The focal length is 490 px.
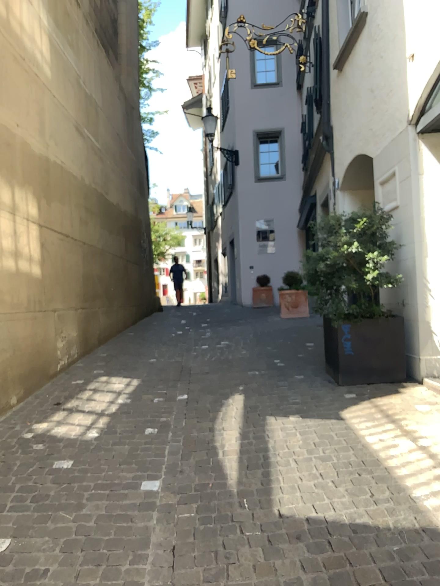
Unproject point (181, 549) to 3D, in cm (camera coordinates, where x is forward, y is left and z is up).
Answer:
(221, 18, -116)

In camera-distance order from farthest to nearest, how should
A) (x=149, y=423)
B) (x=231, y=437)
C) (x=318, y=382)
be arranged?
(x=318, y=382) > (x=149, y=423) > (x=231, y=437)

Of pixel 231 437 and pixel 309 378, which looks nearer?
pixel 231 437

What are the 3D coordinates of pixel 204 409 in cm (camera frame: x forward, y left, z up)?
(408, 14, -98)

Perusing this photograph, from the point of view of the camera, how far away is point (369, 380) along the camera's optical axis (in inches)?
178

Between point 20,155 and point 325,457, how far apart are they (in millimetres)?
3802

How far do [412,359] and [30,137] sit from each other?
4369 mm

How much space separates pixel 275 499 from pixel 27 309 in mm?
3057

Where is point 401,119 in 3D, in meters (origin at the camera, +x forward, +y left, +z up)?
(4.73, -1.73, 1.66)

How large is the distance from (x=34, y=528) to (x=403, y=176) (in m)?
4.16

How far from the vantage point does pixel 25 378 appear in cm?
447

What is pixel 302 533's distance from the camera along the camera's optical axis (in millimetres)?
2260

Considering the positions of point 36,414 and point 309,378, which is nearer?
point 36,414

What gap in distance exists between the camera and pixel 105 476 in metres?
2.93

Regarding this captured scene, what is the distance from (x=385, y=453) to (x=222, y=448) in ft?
3.38

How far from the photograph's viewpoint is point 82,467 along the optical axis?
306 centimetres

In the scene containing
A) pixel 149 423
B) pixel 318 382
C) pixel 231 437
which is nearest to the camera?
pixel 231 437

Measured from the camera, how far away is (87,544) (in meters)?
2.26

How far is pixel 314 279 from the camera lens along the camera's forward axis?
4820 millimetres

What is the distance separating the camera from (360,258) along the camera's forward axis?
14.5 ft

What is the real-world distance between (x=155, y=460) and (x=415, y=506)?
155 centimetres

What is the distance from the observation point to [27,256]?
4668mm
